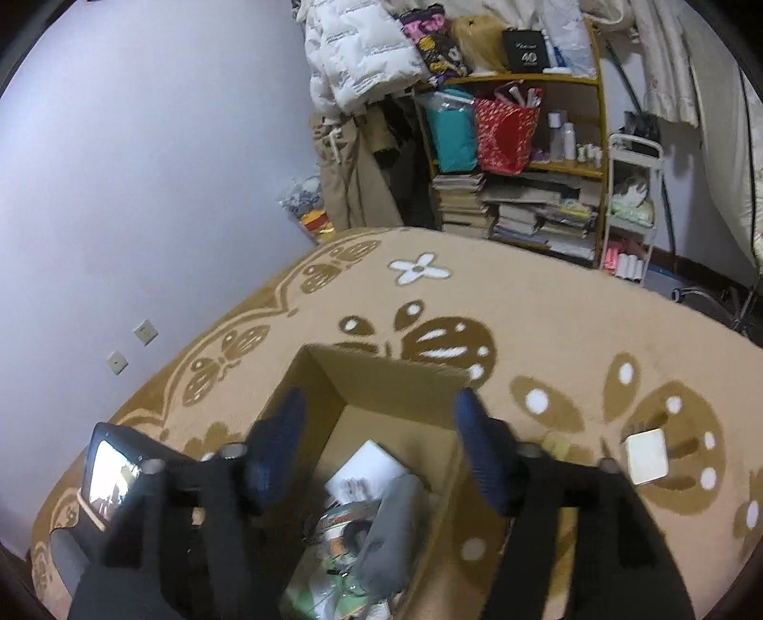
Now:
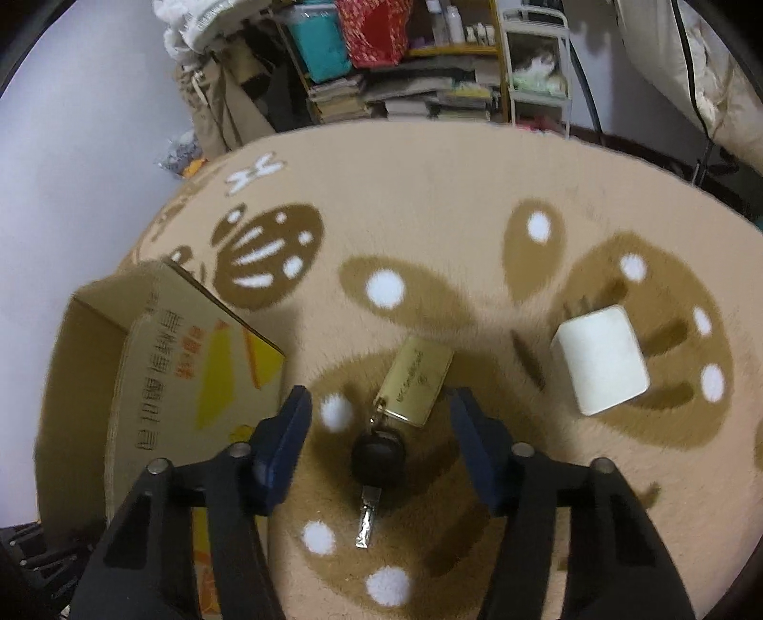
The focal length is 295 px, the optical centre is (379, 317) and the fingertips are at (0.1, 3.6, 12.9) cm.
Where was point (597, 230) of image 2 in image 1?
[658, 378]
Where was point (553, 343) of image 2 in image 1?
[622, 446]
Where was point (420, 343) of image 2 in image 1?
[555, 437]
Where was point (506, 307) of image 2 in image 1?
[601, 423]
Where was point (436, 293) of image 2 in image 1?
[565, 409]
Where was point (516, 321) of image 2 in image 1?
[604, 432]
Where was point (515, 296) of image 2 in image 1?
[606, 418]
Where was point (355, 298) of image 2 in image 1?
[519, 404]
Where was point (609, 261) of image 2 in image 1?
[661, 399]
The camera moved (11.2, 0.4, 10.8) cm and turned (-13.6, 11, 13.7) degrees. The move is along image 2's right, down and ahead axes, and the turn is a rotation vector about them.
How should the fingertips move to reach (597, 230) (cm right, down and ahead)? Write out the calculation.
In image 1: (658, 378)
Lens distortion: too large to triangulate
Depth by eye ≈ 16.8 cm
Right of the camera ≈ 16.2 cm
Down from the camera ≈ -6.4 cm
Offset = (right, down, depth) - fingertips = (16.2, -6.4, 16.8) - (0.1, 3.6, 12.9) = (16.1, -10.0, 3.9) cm
Between the fingers? no
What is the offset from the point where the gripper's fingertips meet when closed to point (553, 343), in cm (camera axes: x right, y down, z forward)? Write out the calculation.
In image 1: (622, 446)
Lens distortion: too large to triangulate
Depth by eye ≈ 14.0 cm
Right of the camera ≈ 9.5 cm
Down from the camera ≈ 1.4 cm
Offset = (right, down, depth) - fingertips = (9.5, 1.4, 14.0) - (0.1, 3.6, 12.9) = (9.4, -2.2, 1.1) cm
Between the fingers? no
